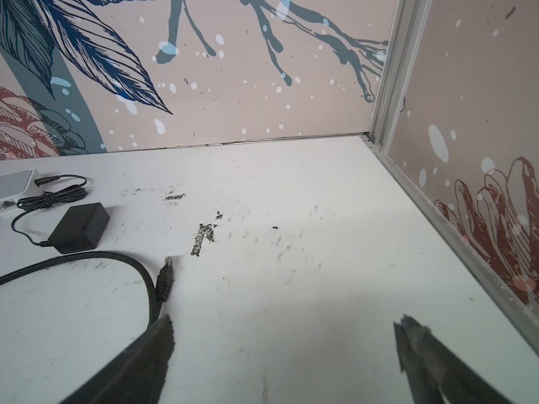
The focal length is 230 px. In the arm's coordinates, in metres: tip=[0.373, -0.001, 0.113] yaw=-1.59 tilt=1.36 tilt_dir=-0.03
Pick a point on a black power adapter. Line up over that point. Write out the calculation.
Black power adapter: at (77, 233)
Going straight down, the gripper lands at: (280, 399)
Offset right in the picture ≈ -0.218 m
Offset up in the picture ≈ 0.128 m
Picture right, in the arm's axes = (cos(yaw), sin(yaw)) = (cos(-1.59), sin(-1.59)) = (-0.019, -1.000)
Picture up, in the arm's axes = (-sin(yaw), cos(yaw)) = (1.000, -0.019)
Move = offset right × picture right + offset up × picture up = -0.218 × (-0.019, -1.000) + 0.128 × (1.000, -0.019) = (0.132, 0.216) m
Target = tip + move = (0.373, -0.001) + (0.132, 0.216) = (0.505, 0.215) m
Length of the move = √(0.132² + 0.216²) = 0.253 m
Lined up before moving (within 0.02 m)? 0.253 ≥ 0.02, so no
